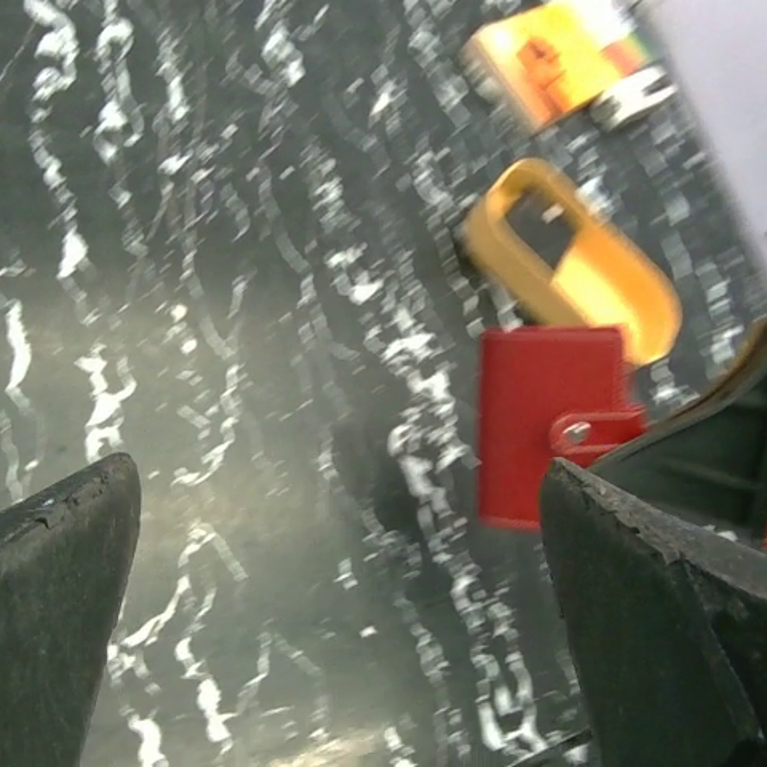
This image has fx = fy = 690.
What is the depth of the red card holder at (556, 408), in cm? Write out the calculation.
Real span ≈ 8.1 cm
Opposite edges: (478, 427), (643, 430)
Apparent span = √((643 - 478)² + (430 - 427)²) = 165 px
Distance = focal length · real span / apparent span = 690 · 8.1 / 165 = 33.9 cm
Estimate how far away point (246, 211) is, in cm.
46.5
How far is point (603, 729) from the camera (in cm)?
11.3
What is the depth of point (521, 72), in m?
0.64
